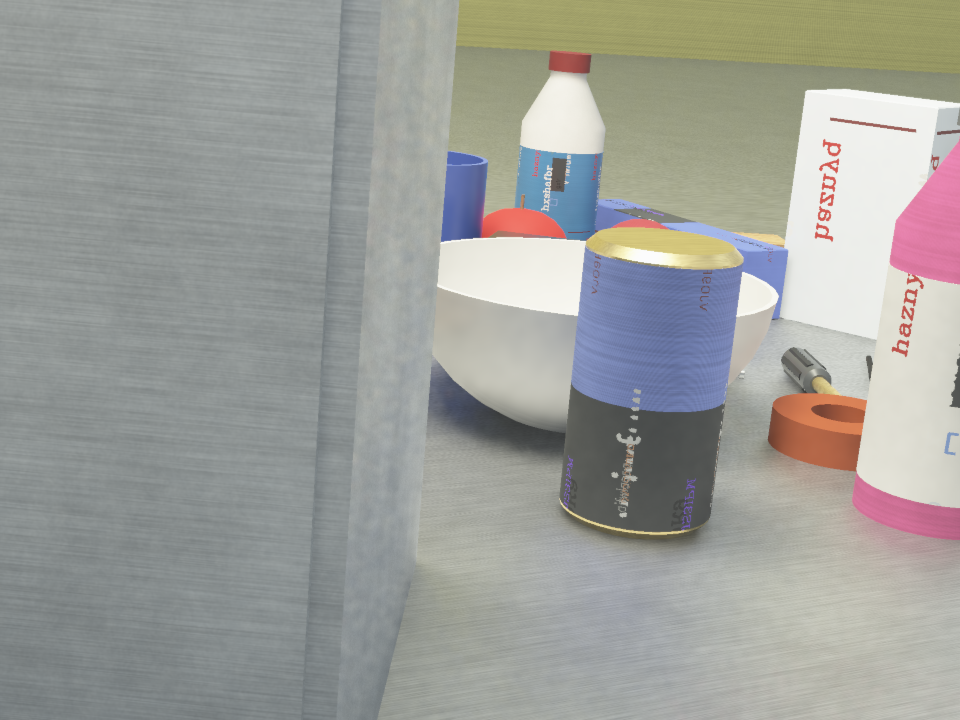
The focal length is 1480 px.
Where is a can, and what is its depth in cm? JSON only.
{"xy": [649, 381], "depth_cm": 60.0}
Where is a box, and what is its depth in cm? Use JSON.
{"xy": [855, 200], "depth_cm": 100.8}
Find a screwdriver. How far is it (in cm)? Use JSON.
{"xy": [807, 372], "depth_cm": 85.7}
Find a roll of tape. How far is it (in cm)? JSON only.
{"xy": [818, 429], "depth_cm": 73.4}
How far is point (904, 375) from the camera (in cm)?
64.6
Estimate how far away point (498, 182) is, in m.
1.595
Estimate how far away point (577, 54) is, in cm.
105.4
